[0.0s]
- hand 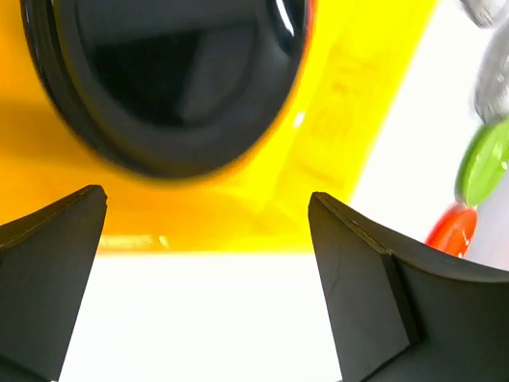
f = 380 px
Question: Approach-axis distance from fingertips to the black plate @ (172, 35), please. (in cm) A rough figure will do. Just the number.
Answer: 5

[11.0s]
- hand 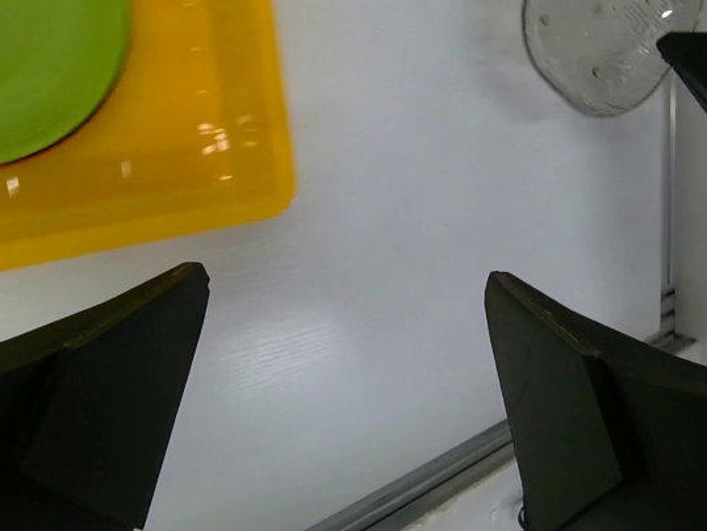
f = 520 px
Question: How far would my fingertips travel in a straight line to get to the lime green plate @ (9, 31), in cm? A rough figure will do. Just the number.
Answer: 22

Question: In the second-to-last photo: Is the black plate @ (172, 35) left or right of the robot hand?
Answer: left

